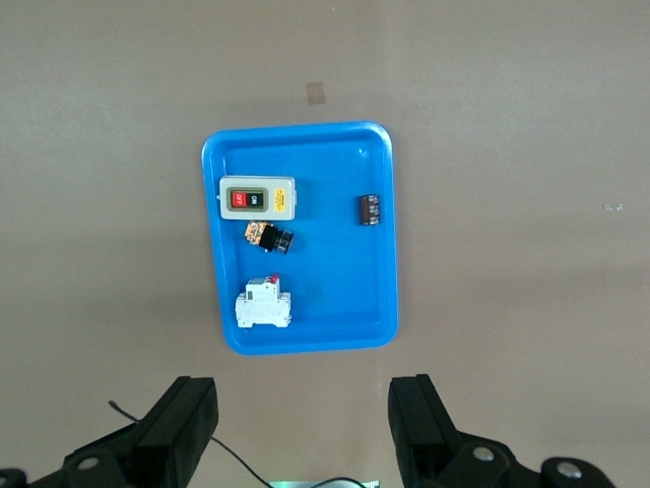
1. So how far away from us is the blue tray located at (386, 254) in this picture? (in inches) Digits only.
22.7
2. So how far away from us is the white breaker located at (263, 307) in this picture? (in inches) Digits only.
22.8
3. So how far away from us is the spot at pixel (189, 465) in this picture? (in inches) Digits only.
5.6
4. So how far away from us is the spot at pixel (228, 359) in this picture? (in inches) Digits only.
25.0
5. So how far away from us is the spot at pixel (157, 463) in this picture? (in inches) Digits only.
4.9
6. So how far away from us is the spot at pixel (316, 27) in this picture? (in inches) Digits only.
21.2
